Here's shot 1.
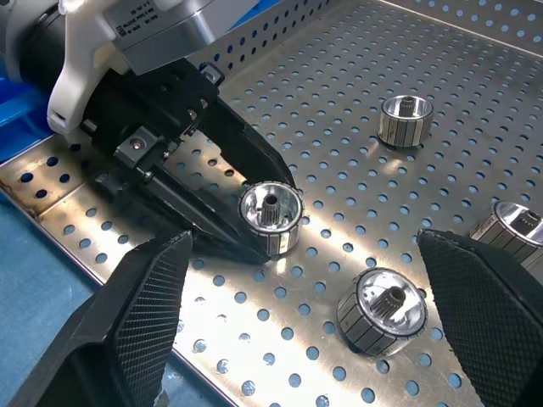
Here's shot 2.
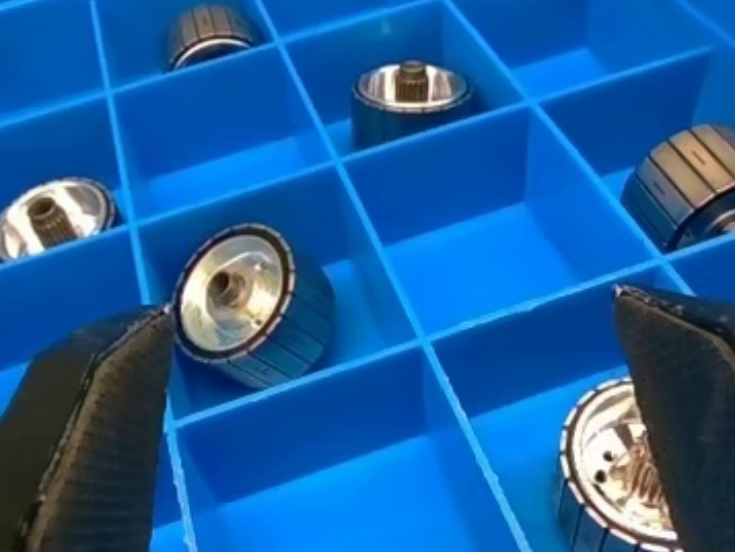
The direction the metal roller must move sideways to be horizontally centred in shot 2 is right.
